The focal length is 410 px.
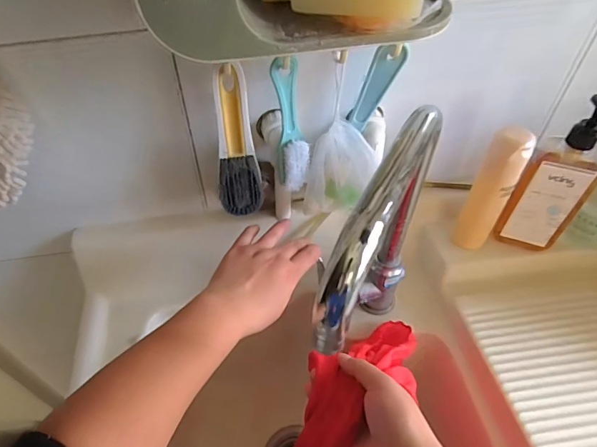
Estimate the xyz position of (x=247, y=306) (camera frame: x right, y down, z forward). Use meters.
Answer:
(-0.046, 0.074, 0.368)

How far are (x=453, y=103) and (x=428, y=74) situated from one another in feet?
0.182

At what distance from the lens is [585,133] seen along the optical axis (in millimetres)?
455

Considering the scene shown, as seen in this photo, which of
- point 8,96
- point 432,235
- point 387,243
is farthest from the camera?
point 432,235

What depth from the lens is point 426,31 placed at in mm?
340

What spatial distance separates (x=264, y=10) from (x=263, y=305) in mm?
256

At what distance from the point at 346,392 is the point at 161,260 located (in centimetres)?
33.4

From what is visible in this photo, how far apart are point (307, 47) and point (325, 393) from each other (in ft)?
0.962

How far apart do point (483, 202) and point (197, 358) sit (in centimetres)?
38.2

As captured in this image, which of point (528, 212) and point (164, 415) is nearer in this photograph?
point (164, 415)

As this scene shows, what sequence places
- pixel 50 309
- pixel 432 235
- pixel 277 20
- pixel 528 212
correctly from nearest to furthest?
1. pixel 277 20
2. pixel 528 212
3. pixel 432 235
4. pixel 50 309

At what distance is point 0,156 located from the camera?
0.382 metres

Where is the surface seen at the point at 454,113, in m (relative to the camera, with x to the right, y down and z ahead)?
(0.193, -0.138, 0.538)

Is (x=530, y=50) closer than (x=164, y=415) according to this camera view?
No

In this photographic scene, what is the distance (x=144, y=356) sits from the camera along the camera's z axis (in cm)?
29.3

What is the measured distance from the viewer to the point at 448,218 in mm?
587

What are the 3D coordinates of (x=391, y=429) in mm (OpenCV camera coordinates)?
(69, 156, 320)

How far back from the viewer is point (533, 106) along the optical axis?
0.538 metres

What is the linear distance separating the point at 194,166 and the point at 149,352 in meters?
0.272

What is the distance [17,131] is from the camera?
386 mm

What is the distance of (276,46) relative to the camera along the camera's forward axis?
31.2 cm

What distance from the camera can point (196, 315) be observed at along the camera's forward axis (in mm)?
340

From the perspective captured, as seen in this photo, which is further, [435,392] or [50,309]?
[50,309]
